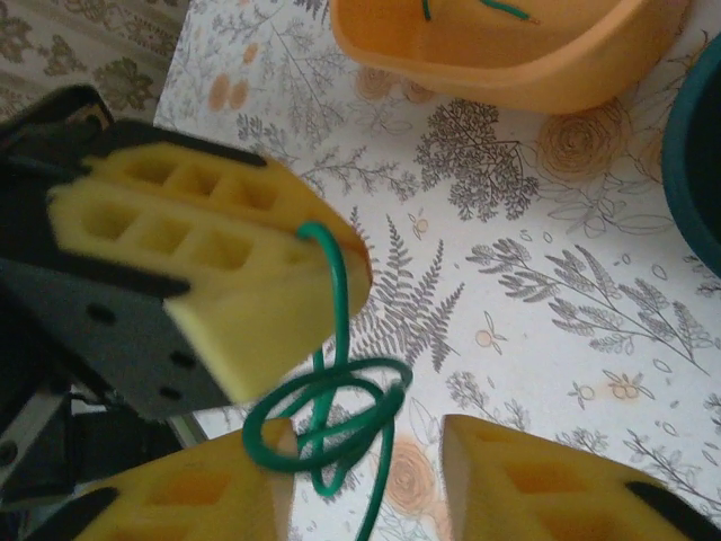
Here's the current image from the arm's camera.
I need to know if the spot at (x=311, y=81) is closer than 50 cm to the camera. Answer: Yes.
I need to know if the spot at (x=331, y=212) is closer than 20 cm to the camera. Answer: Yes.
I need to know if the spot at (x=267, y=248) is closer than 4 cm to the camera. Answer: No.
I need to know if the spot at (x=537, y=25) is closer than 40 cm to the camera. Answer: Yes.
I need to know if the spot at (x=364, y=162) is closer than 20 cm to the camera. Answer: No.
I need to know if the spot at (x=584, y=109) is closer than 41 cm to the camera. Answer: Yes.
